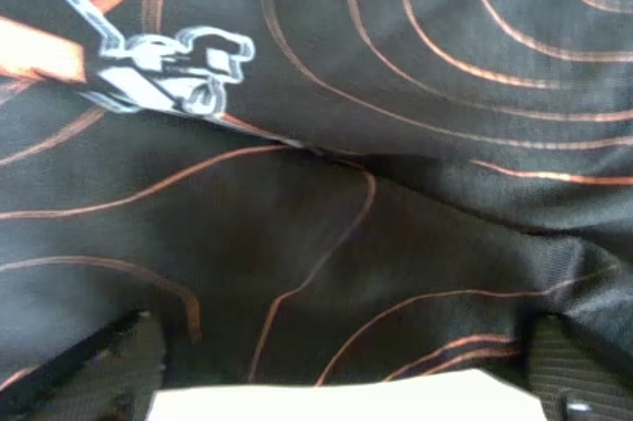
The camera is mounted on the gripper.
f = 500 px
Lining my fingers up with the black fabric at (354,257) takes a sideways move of 0.2cm right.
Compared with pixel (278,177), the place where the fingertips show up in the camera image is lower.
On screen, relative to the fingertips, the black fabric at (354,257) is higher.
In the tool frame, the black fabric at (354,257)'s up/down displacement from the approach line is 1.6cm up.
